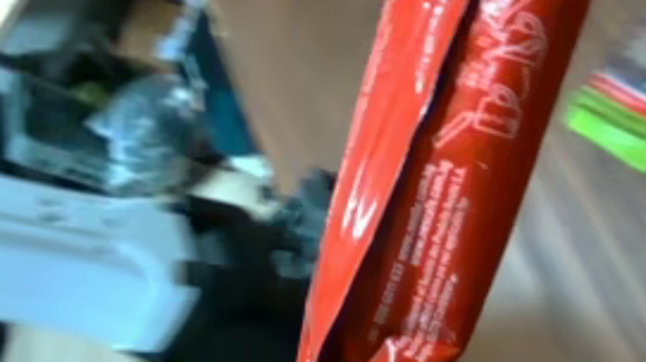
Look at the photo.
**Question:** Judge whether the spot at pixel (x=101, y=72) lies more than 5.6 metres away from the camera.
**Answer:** No.

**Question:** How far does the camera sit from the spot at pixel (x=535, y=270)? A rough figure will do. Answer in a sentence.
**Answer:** In this image, the depth of the spot at pixel (x=535, y=270) is roughly 0.43 metres.

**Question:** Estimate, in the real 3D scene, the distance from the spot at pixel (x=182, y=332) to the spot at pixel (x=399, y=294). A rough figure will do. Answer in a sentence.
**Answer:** Going straight from the spot at pixel (x=182, y=332) to the spot at pixel (x=399, y=294) covers 0.29 metres.

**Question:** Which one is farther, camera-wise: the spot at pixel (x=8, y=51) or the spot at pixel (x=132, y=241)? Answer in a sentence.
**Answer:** Of the spot at pixel (x=8, y=51) and the spot at pixel (x=132, y=241), the camera is farther from the spot at pixel (x=8, y=51).

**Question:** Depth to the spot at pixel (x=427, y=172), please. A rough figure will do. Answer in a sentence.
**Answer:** The camera sees the spot at pixel (x=427, y=172) at a depth of 0.09 metres.

